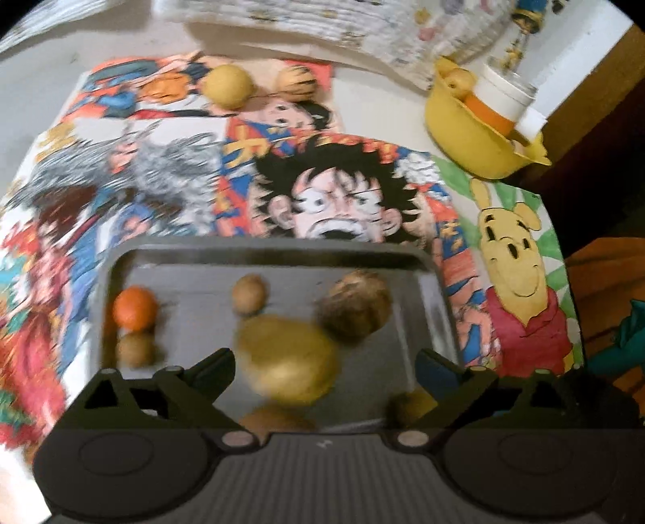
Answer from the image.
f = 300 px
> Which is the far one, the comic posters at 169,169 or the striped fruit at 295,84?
It's the striped fruit.
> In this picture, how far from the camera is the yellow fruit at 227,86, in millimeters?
About 264 millimeters from the camera.
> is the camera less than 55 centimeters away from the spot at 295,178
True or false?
True
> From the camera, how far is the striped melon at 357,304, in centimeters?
20.4 centimeters.
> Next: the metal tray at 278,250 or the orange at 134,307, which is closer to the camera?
The orange is nearer.
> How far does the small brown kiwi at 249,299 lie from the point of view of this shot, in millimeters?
207 millimeters.
